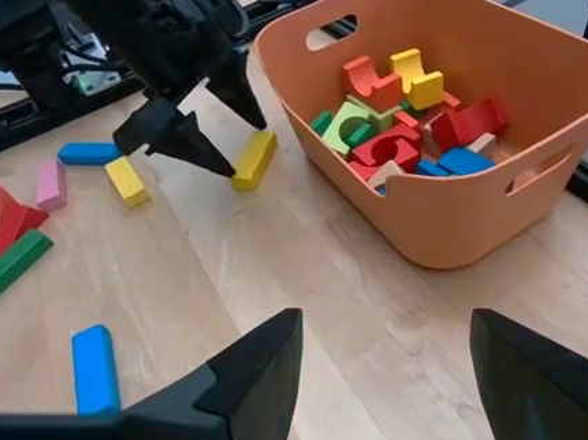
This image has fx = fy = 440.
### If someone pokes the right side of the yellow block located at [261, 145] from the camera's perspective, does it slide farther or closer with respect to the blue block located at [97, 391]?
closer

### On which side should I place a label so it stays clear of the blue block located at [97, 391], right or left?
right

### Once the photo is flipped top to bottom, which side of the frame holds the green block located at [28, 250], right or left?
left

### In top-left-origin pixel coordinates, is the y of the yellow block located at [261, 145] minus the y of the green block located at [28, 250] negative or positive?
negative

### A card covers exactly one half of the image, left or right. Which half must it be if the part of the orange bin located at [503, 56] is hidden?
right

